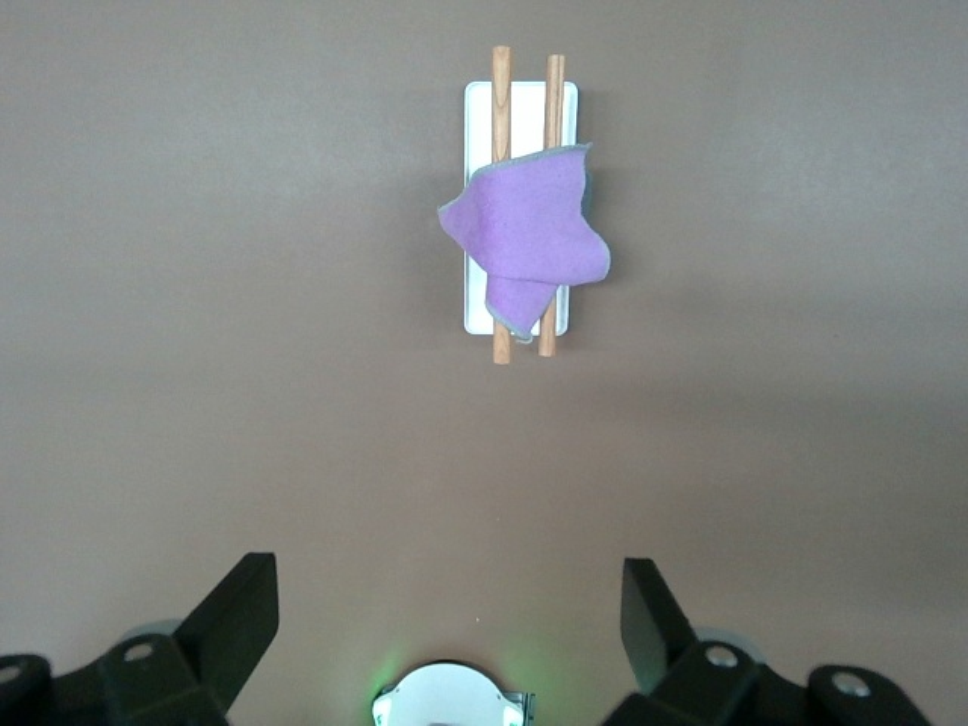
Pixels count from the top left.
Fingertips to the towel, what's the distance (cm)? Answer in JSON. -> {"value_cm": 34.2}
